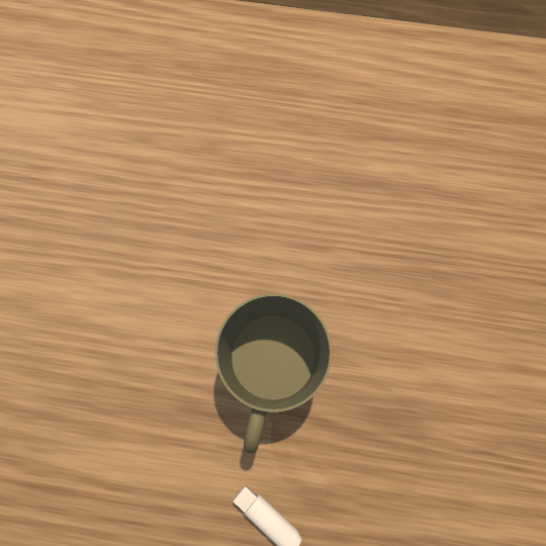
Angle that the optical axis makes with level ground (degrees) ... 76
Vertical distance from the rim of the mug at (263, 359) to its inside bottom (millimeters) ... 64
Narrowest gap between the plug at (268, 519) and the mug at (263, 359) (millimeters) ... 34
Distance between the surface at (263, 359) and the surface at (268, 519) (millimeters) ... 111
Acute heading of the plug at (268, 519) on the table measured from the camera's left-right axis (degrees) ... 41
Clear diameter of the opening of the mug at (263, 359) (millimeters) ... 71
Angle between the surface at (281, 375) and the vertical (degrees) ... 90
